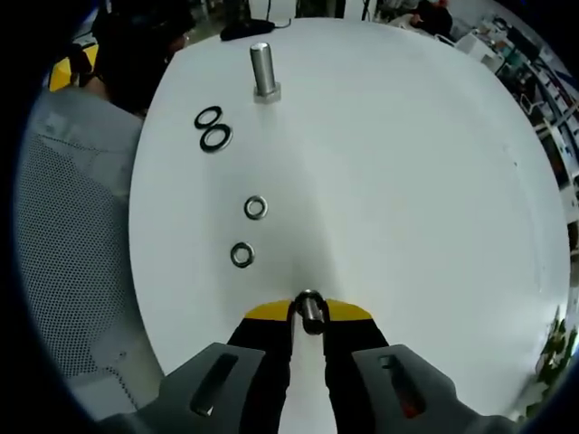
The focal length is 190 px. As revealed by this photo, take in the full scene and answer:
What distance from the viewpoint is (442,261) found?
0.138 m

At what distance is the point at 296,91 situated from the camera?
0.185 metres

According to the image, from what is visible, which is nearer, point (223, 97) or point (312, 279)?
point (312, 279)

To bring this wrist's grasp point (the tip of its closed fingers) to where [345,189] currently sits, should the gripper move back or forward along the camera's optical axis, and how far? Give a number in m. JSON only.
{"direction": "forward", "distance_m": 0.027}

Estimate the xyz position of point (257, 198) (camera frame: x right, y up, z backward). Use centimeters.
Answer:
(-3.5, 1.5, -15.2)

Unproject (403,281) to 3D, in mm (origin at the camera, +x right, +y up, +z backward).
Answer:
(86, -54, -135)

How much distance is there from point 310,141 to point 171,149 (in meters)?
0.154

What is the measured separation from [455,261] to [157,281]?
28.6 cm

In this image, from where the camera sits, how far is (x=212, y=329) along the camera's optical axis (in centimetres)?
12.5

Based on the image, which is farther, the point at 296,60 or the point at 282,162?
the point at 296,60

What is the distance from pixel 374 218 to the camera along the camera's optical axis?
14.8 cm

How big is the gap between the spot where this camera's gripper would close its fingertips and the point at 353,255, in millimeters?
41

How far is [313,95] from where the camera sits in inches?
7.22

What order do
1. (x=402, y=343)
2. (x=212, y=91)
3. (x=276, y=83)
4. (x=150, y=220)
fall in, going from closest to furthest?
1. (x=402, y=343)
2. (x=150, y=220)
3. (x=276, y=83)
4. (x=212, y=91)

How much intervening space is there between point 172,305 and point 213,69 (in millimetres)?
321

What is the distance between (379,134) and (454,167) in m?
0.103

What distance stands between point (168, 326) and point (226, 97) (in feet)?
0.843

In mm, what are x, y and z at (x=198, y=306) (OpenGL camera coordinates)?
(-85, -75, -130)

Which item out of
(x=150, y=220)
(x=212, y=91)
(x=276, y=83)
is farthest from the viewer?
(x=212, y=91)

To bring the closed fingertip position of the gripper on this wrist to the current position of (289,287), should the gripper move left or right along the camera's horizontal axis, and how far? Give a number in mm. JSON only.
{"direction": "left", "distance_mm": 19}

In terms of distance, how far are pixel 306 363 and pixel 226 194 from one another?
155mm

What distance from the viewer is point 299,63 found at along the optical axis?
0.667 feet

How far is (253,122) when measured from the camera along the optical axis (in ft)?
0.568

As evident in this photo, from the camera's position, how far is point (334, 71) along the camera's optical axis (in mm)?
198

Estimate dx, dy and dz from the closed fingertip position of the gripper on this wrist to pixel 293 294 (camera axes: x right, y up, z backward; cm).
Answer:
(-1.6, -0.3, -0.6)

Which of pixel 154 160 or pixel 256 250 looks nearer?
pixel 256 250

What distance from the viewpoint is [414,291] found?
0.436 ft
